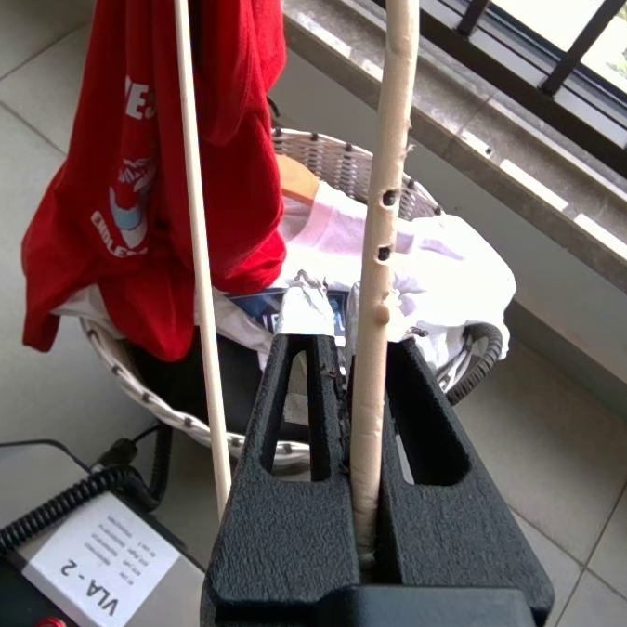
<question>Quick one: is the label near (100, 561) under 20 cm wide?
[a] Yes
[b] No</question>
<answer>[a]</answer>
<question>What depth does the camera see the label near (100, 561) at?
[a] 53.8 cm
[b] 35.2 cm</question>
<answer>[a]</answer>
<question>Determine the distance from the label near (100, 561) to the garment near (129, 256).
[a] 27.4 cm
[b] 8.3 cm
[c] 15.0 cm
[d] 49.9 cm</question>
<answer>[a]</answer>
